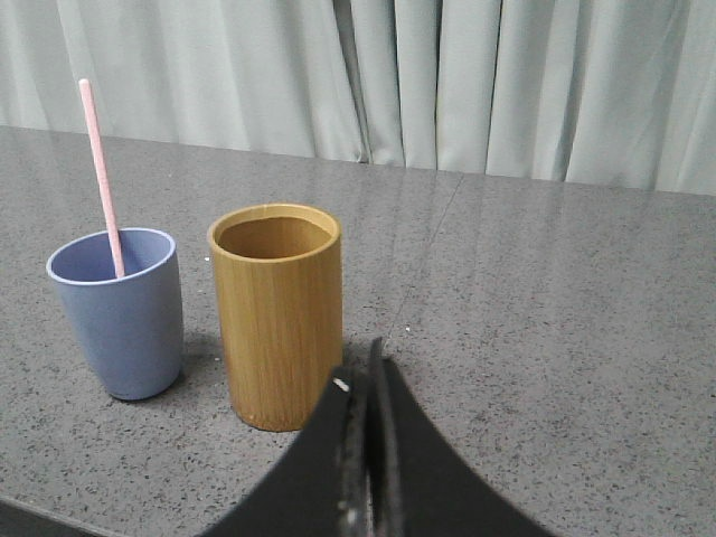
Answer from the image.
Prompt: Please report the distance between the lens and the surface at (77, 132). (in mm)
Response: about 1010 millimeters

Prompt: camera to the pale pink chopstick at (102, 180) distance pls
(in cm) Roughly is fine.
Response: about 39 centimeters

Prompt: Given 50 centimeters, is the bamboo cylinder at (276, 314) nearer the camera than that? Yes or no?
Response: yes

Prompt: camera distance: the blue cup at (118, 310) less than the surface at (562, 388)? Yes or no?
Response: yes

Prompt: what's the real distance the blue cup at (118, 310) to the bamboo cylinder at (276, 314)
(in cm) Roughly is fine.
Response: about 10 centimeters

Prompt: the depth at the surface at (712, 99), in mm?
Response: about 669 millimeters

